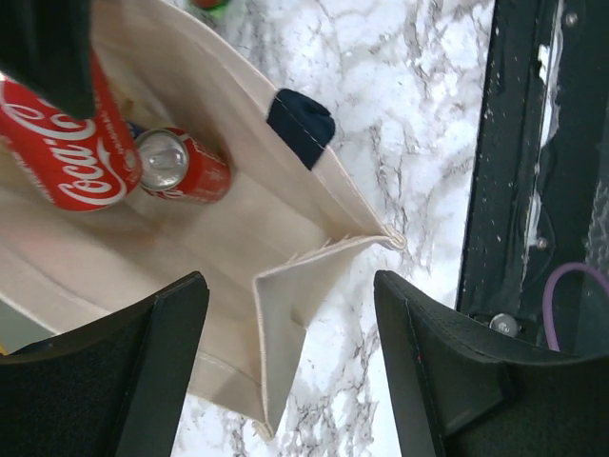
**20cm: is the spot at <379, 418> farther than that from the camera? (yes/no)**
Yes.

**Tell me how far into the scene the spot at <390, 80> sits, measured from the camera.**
Seen from the camera, the spot at <390, 80> lies at a depth of 41.5cm.

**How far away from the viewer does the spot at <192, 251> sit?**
Judging by eye, the spot at <192, 251> is 43.4cm from the camera.

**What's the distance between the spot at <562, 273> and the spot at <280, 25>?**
The 3D distance between the spot at <562, 273> and the spot at <280, 25> comes to 41.8cm.

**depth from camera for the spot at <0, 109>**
Relative to the camera, the spot at <0, 109> sits at a depth of 18.3cm.

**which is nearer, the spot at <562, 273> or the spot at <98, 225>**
Checking the spot at <562, 273> against the spot at <98, 225>, the one with less depth is the spot at <98, 225>.

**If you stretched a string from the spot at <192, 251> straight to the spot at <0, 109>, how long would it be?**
A straight line from the spot at <192, 251> to the spot at <0, 109> would be 26.5cm long.

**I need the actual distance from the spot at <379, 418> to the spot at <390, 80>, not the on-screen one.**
Going straight from the spot at <379, 418> to the spot at <390, 80> covers 38.2cm.

